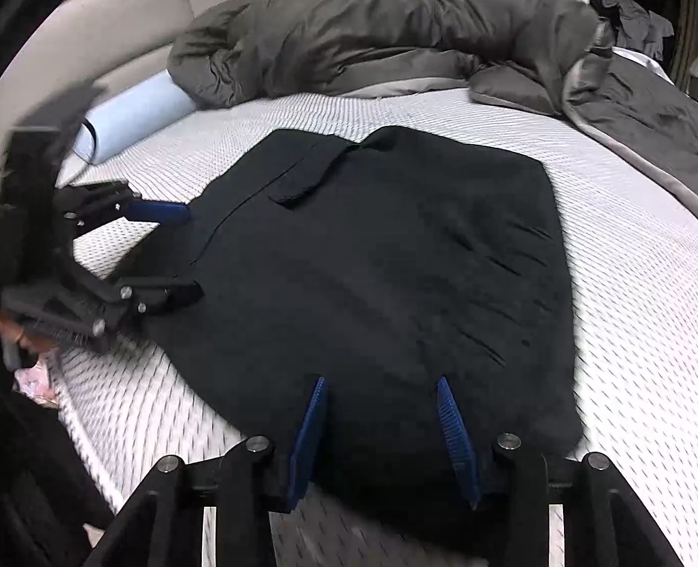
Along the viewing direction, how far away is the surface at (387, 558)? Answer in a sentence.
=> It's 0.090 m away.
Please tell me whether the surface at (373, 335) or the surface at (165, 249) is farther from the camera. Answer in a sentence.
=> The surface at (165, 249) is the farther one.
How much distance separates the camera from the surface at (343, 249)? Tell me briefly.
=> 0.190 m or so.
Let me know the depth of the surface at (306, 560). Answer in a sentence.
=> The camera is 0.092 m from the surface at (306, 560).
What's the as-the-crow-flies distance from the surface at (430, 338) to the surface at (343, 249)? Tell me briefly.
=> Roughly 0.077 m in a straight line.
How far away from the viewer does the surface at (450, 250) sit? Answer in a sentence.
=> The camera is 0.184 m from the surface at (450, 250).
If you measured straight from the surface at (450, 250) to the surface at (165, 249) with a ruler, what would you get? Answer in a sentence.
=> My estimate is 0.205 m.
